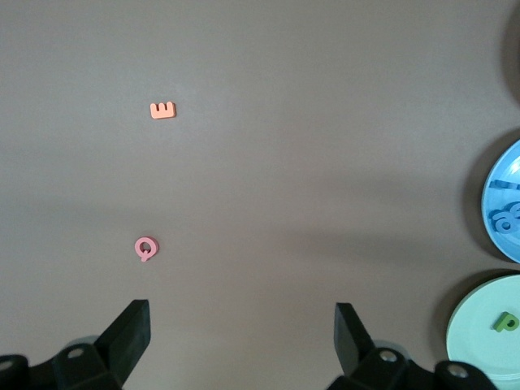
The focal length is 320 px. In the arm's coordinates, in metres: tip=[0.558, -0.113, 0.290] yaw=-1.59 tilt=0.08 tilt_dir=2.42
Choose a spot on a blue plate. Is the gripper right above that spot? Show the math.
Blue plate: at (500, 195)
Spot straight below the gripper: (265, 210)
Error right in the picture ≈ 0.326 m
Error up in the picture ≈ 0.019 m
Picture right, in the arm's axes = (cos(yaw), sin(yaw)) = (cos(-1.59), sin(-1.59)) = (-0.019, -1.000)
Picture up, in the arm's axes = (-sin(yaw), cos(yaw)) = (1.000, -0.019)
Move = error right × picture right + error up × picture up = 0.326 × (-0.019, -1.000) + 0.019 × (1.000, -0.019) = (0.013, -0.326) m
New position = tip + move = (0.558, -0.113) + (0.013, -0.326) = (0.571, -0.439) m
Distance to move = √(0.013² + (-0.326)²) = 0.326 m
Lined up (within 0.02 m)? 0.326 ≥ 0.02, so no
